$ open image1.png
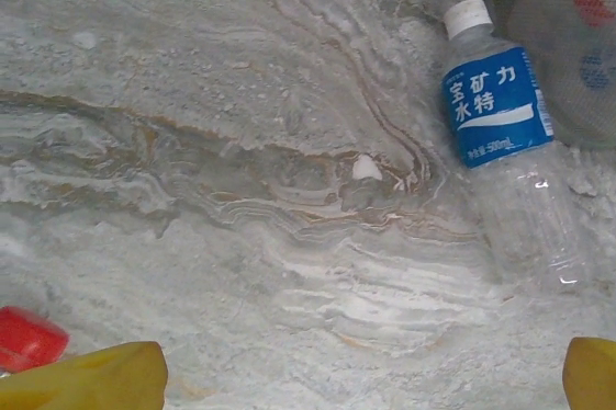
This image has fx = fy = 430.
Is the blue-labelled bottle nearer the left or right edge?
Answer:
Right.
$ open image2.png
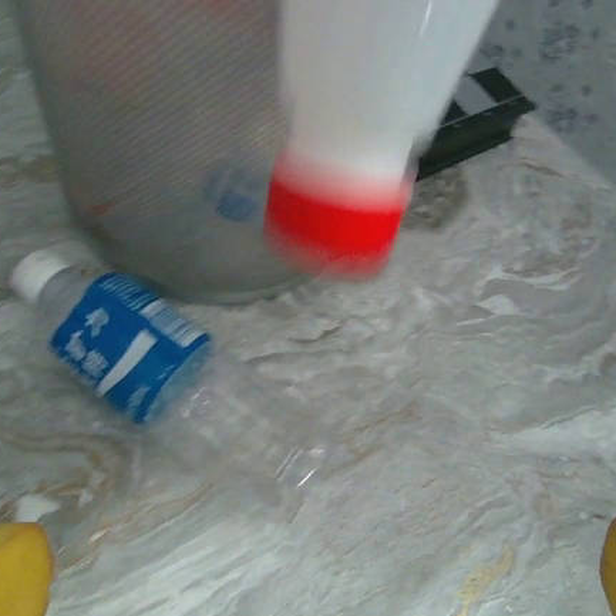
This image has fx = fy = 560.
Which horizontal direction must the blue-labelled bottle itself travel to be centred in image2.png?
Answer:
Right.
